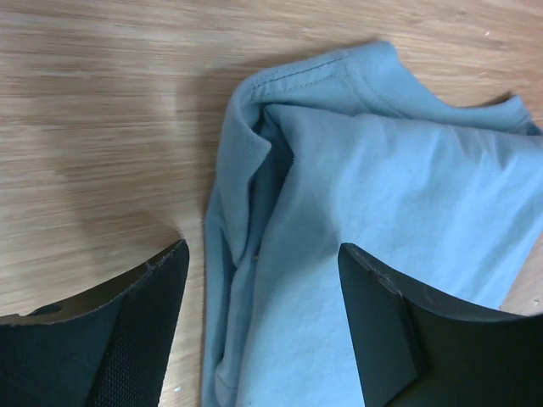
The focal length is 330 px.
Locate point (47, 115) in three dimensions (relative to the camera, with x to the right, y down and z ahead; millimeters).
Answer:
(-71, -28, 105)

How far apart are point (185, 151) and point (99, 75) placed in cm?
3.9

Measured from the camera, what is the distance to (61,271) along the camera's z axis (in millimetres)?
127

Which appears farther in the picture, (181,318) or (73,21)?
(181,318)

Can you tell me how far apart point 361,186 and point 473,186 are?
8.8 centimetres

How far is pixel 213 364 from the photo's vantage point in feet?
0.609

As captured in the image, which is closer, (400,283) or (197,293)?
(400,283)

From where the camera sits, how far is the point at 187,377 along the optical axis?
18.7cm

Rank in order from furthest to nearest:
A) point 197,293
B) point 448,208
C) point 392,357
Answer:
point 448,208 > point 197,293 > point 392,357

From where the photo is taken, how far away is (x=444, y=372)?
0.062 m

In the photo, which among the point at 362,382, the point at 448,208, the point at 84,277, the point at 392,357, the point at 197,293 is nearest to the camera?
the point at 392,357

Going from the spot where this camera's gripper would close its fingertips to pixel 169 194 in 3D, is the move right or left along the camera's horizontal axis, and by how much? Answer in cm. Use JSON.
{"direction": "left", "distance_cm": 3.9}

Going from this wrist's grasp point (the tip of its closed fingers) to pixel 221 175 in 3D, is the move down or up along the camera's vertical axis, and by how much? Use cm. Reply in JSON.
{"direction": "up", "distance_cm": 3.0}

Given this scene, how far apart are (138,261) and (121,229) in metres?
0.018

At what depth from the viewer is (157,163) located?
129mm

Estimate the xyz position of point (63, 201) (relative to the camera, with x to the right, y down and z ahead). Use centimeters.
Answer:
(-7.4, -0.1, 11.7)

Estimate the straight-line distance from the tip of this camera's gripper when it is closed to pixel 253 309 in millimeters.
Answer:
31

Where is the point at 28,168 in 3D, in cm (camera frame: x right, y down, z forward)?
(-8.0, -1.2, 10.8)

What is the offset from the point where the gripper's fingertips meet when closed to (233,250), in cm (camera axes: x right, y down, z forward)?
(-1.4, 0.2, 0.0)

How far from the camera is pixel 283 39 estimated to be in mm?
134

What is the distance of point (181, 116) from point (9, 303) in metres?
0.094

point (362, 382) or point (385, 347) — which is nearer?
point (385, 347)

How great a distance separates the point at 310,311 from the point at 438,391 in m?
0.093

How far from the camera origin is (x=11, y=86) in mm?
97

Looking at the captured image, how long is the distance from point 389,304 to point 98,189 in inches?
4.15

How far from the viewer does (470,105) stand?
0.219m

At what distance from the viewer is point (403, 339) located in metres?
0.077
